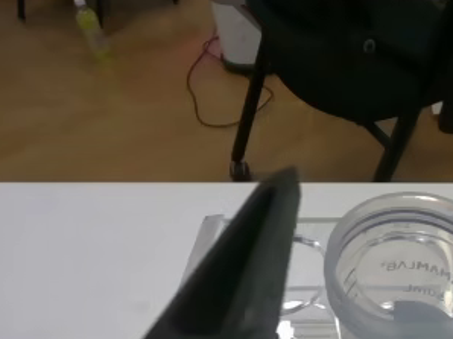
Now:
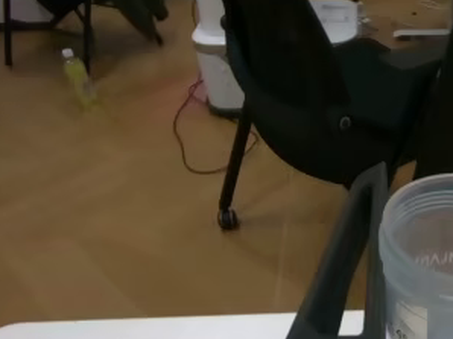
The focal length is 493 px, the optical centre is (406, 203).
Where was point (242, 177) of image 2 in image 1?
[256, 132]
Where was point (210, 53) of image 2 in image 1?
[226, 4]
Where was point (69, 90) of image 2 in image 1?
[81, 44]
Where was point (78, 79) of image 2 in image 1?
[90, 31]
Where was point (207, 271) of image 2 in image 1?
hidden
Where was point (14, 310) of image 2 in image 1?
hidden
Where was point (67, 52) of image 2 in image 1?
[79, 0]
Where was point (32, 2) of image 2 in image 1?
out of view
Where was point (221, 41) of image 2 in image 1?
out of view
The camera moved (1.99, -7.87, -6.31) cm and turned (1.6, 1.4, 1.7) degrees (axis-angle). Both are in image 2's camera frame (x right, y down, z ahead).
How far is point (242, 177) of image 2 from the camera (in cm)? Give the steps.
In image 1: (256, 132)
Lens distortion: small
With the camera's turn undone = (256, 132) rotated by (-1.6, -1.4, -1.7) degrees = (241, 150)
Shift in y = 150 - 177 = -27 px
Pixels from centre = 150 - 203 = -53 px
Depth = (focal length * move down - pixels from centre * move ahead) / shift = (493 * (-7.87) - (-53) * (-6.31)) / (-27) = (-3879.91 - 334.43) / (-27) = -4214.34 / (-27) = 156.1 cm
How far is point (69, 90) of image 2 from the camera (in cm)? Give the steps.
In image 1: (81, 44)
Lens distortion: too large to triangulate
Estimated depth ~ 193.2 cm
